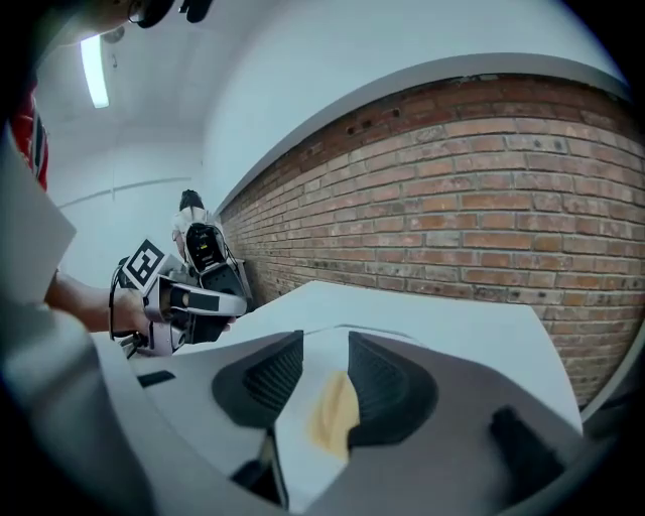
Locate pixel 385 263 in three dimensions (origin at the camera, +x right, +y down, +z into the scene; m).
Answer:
(0.252, 0.019, 0.595)

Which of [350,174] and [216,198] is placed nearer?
[350,174]

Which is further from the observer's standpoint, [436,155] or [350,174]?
[350,174]

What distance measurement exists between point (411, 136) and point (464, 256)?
0.45 m

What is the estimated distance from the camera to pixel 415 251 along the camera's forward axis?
1.655 feet

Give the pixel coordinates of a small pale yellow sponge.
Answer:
(333,416)

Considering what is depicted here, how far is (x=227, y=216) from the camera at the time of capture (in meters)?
1.85

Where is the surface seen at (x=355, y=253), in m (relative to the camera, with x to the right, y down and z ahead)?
(0.142, -0.025, 0.682)

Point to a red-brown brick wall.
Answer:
(484, 203)

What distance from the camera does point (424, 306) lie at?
37.7 cm

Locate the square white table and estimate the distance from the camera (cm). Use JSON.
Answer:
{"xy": [454, 324], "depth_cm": 28.1}

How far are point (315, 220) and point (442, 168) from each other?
606 millimetres

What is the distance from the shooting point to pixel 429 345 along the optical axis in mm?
250

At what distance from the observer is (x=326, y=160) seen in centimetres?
65.6

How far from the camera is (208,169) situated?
5.464ft

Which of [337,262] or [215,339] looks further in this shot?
[337,262]

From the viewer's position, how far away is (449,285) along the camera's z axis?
1.462ft

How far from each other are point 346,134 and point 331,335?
75.9 centimetres

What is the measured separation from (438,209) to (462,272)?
0.753 ft

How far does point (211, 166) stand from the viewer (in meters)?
1.53
